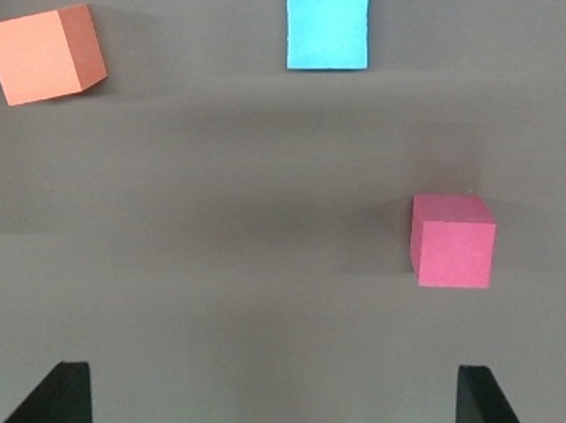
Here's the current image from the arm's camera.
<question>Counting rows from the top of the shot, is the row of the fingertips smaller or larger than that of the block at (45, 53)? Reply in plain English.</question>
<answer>The row number is larger for the fingertips.</answer>
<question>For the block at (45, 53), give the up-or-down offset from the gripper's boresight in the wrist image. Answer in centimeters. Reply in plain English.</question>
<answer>A correction of 10.3 cm up.</answer>
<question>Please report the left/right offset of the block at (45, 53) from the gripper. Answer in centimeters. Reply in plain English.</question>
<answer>I'd say 19.0 cm to the left.</answer>
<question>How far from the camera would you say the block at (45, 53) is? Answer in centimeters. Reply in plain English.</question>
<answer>45.7 cm from the camera.</answer>
